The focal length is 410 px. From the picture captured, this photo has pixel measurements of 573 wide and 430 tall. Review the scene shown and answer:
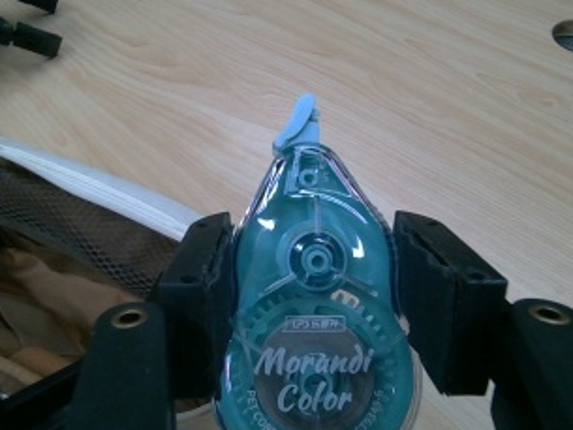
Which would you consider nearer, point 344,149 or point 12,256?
point 12,256

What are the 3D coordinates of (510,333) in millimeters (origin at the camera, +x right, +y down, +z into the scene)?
(35, 19, 65)

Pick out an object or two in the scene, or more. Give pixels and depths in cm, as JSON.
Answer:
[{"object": "teal correction tape dispenser", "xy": [316, 299], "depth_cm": 8.1}, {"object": "pencil case", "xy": [21, 261], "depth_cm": 27.7}]

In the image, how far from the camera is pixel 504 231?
0.29 meters

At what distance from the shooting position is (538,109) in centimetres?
34.0

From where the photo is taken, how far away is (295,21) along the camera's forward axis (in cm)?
41.8

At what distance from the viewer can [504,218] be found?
29.3 cm

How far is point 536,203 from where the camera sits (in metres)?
0.30

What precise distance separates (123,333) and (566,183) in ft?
1.11

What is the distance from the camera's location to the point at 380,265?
8.5cm

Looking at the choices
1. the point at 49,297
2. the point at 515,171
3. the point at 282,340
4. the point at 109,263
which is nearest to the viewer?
the point at 282,340

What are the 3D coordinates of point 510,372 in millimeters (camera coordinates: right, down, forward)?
(35, 25, 64)

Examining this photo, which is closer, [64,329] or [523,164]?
[64,329]

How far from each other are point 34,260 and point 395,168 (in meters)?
0.27

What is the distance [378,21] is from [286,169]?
1.262 ft

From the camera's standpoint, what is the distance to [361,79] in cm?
36.9

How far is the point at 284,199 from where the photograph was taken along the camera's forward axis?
3.33 inches

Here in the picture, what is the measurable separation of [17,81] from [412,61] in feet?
1.27
